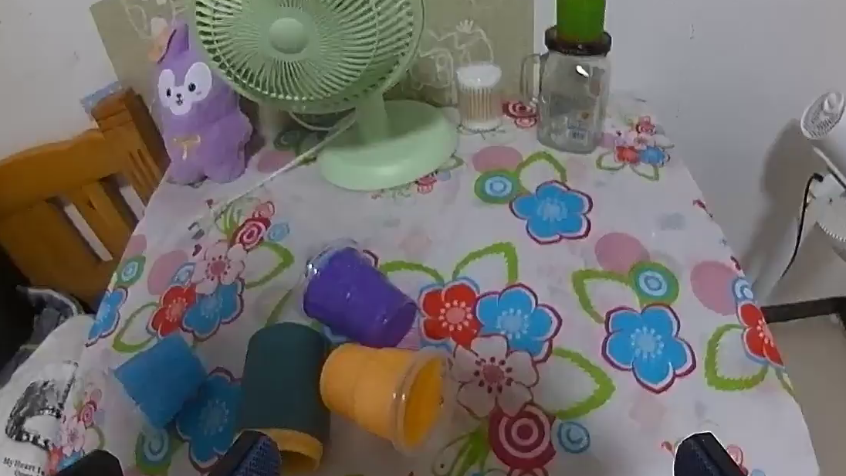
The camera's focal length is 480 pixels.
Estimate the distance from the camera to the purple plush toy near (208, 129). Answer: 20 inches
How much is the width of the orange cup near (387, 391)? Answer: 2 inches
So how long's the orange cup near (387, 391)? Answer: 4 inches
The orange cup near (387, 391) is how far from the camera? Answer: 12 inches
